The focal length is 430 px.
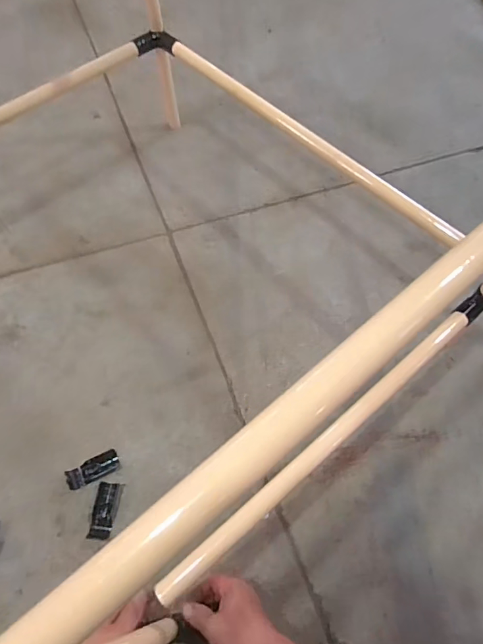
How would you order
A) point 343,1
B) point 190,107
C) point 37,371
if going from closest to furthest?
1. point 37,371
2. point 190,107
3. point 343,1

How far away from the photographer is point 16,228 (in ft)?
3.154

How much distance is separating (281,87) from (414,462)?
3.584ft

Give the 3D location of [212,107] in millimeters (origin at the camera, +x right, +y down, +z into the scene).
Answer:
(-76, -589, 1178)

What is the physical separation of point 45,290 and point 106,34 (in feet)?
3.316

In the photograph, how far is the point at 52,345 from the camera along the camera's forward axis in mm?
812

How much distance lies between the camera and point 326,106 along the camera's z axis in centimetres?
119.2

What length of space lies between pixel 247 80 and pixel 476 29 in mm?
790

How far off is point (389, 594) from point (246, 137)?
102.1 centimetres

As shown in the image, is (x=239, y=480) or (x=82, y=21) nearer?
(x=239, y=480)

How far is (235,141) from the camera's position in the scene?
1.104m

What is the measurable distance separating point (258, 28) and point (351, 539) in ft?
4.945

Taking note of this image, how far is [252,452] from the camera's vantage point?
0.233 meters

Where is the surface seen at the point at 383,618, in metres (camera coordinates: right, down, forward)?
(0.205, 0.426, 0.617)

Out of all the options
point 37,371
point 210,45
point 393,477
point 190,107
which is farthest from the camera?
point 210,45

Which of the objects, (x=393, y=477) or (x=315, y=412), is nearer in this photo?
(x=315, y=412)

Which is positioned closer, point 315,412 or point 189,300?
point 315,412

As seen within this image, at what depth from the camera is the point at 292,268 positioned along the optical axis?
35.30 inches

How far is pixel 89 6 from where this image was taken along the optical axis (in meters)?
1.483

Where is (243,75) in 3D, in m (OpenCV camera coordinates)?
(0.007, -0.747, 1.296)

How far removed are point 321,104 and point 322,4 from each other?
585mm

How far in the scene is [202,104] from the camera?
3.858 feet

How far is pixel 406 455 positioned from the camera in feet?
2.323
